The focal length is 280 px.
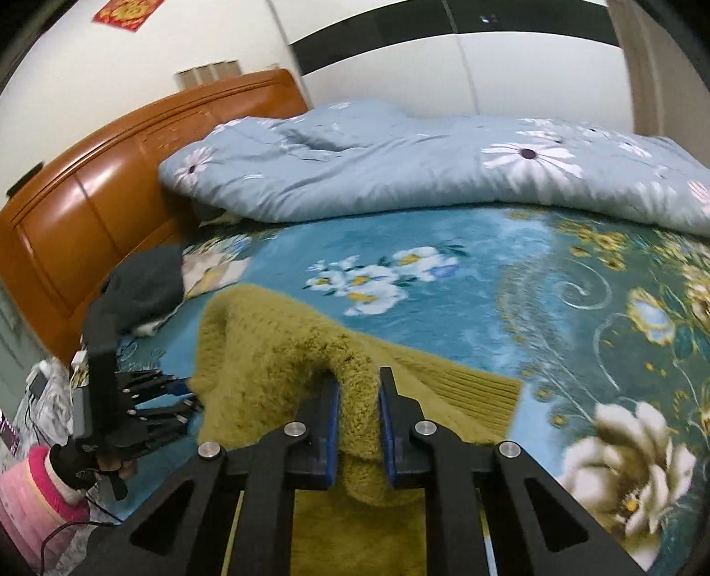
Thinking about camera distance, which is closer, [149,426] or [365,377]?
[365,377]

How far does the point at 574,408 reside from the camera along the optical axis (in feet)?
0.500

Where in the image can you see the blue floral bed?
(514, 266)

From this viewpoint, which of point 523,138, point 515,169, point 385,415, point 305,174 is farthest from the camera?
point 305,174

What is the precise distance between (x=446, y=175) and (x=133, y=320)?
703mm

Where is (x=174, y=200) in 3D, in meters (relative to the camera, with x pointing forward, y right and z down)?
(0.828, -0.669, -0.336)

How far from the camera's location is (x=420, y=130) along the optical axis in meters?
0.869

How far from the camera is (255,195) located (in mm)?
656

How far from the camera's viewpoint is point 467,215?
43.4cm

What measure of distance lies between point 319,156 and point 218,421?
83.2 cm

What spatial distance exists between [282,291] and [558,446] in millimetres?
414

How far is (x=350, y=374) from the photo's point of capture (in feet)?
0.339

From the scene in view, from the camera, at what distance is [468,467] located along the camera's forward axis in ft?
0.180

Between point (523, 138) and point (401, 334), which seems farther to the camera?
point (523, 138)

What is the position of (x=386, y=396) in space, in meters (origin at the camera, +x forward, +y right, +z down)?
(0.091, 0.011, 0.038)

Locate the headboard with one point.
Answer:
(108, 210)

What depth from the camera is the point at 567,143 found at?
427 mm

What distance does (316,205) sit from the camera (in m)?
0.588

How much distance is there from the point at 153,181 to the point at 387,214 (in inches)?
33.44
